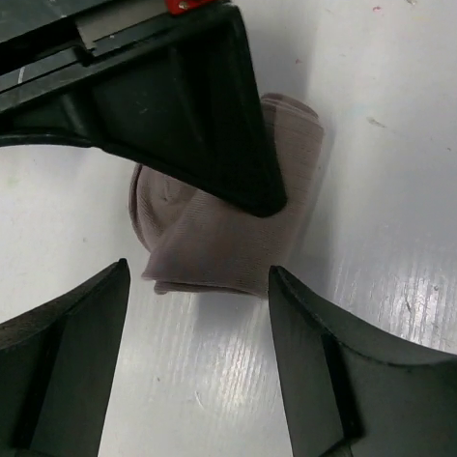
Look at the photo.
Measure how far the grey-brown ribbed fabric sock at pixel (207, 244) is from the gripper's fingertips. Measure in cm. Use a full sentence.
The gap between the jaw tips and the grey-brown ribbed fabric sock at pixel (207, 244) is about 1.8 cm.
